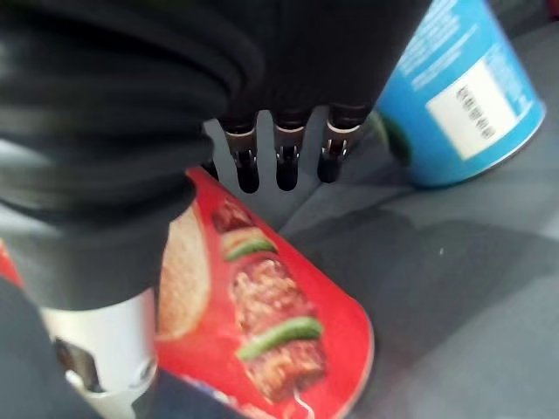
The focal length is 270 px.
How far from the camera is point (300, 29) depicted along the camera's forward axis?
5.7 cm

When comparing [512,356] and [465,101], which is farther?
[465,101]

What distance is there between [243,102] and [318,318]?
8.6cm

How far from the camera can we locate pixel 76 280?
0.176 feet

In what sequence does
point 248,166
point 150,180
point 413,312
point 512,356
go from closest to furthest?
point 150,180, point 512,356, point 413,312, point 248,166

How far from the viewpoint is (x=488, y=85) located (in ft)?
0.415

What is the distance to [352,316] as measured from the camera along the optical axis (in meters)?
0.123

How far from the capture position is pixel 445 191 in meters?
0.156

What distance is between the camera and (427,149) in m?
0.149

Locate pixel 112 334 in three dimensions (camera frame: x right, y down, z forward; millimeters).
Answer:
(-34, 25, 62)

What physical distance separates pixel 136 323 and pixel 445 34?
160mm

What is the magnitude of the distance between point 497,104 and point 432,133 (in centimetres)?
2.8

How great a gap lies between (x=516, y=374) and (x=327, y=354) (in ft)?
0.195

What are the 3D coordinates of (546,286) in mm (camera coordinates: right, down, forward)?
(96, 22, 95)

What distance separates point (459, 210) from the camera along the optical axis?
0.141m

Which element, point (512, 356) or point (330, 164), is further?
point (330, 164)

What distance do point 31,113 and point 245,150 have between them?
11.3 cm

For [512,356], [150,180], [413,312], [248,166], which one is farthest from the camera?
[248,166]

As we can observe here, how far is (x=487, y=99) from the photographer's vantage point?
12.9cm

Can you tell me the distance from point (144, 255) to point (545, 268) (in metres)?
0.132

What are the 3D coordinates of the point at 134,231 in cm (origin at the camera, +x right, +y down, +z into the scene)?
(-2.5, 0.2, 5.4)

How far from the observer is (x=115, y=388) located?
0.068 metres

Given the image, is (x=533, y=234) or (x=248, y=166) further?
(x=248, y=166)
